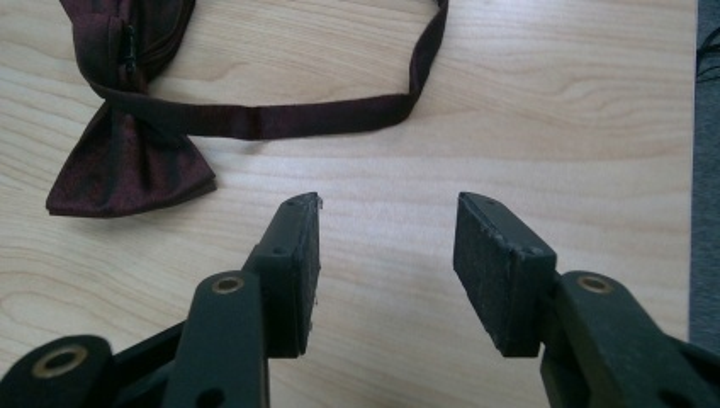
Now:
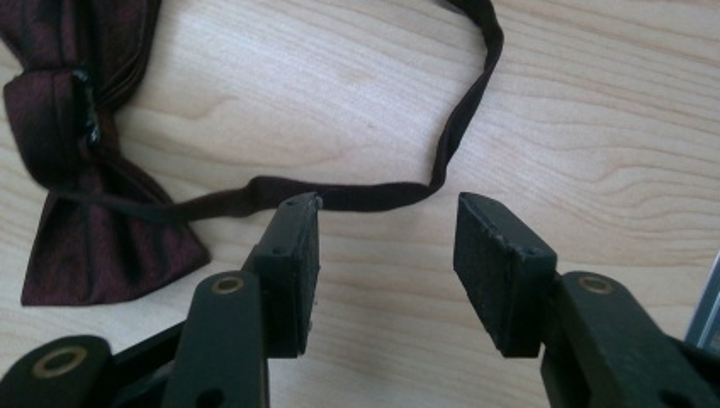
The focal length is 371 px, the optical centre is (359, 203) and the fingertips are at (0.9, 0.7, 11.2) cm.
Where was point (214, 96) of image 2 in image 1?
[228, 63]
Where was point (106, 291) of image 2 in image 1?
[121, 196]
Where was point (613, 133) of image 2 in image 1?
[560, 57]
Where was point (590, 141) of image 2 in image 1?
[541, 64]
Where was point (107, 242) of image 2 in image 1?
[129, 154]
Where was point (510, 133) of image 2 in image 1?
[471, 65]
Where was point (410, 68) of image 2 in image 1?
[382, 30]
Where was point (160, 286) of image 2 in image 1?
[170, 200]
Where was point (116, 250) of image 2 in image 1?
[135, 162]
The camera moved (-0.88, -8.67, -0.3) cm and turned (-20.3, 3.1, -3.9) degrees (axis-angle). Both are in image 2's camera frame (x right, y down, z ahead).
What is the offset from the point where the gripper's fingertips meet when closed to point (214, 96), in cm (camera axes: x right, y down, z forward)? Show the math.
Same point in image 1: (228, 63)
Lens distortion: small
With the camera's turn undone = (228, 63) rotated by (20.3, -3.1, 3.9) degrees = (187, -139)
Disparity in y = -139 - 96 = -235 px
Pixels from centre = -139 - 203 = -342 px
Depth = (focal length * move down - pixels from centre * move ahead) / disparity = (371 * (-8.67) - (-342) * (-0.3)) / (-235) = (-3216.57 - 102.6) / (-235) = -3319.17 / (-235) = 14.1 cm
Right of the camera = (x - centre x) * depth / focal length = (214 - 359) * 14.1 / 371 = -5.5 cm
Down from the camera = (y - centre y) * depth / focal length = (96 - 203) * 14.1 / 371 = -4.1 cm
From the fingertips = (right, down, depth) - fingertips = (-5.5, -4.1, 14.1) - (0.9, 0.7, 11.2) = (-6.4, -4.8, 2.9) cm
Would closing now pinch that exact spot? no
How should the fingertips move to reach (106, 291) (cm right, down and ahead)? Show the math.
Same point in image 1: (121, 196)
Lens distortion: small
With the camera's turn undone = (121, 196) rotated by (20.3, -3.1, 3.9) degrees = (76, 35)
Disparity in y = 35 - 291 = -256 px
Pixels from centre = 35 - 203 = -168 px
Depth = (focal length * move down - pixels from centre * move ahead) / disparity = (371 * (-8.67) - (-168) * (-0.3)) / (-256) = (-3216.57 - 50.4) / (-256) = -3266.97 / (-256) = 12.8 cm
Right of the camera = (x - centre x) * depth / focal length = (106 - 359) * 12.8 / 371 = -8.7 cm
Down from the camera = (y - centre y) * depth / focal length = (291 - 203) * 12.8 / 371 = 3.0 cm
From the fingertips = (right, down, depth) - fingertips = (-8.7, 3.0, 12.8) - (0.9, 0.7, 11.2) = (-9.6, 2.3, 1.6) cm
Would closing now pinch that exact spot? no
